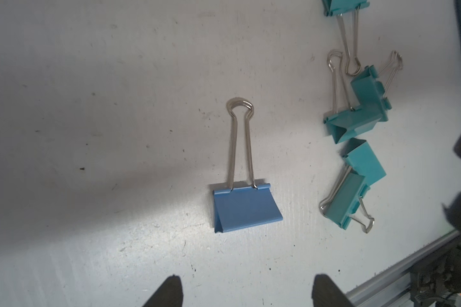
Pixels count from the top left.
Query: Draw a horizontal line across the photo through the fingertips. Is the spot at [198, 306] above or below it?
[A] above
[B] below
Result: B
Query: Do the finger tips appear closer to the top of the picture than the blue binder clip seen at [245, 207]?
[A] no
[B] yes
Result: A
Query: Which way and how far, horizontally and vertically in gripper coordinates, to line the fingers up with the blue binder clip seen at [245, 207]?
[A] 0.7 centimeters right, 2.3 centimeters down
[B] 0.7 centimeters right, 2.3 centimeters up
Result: A
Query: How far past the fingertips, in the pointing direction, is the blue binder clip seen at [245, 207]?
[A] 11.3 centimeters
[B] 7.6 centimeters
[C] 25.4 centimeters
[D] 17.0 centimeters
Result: B
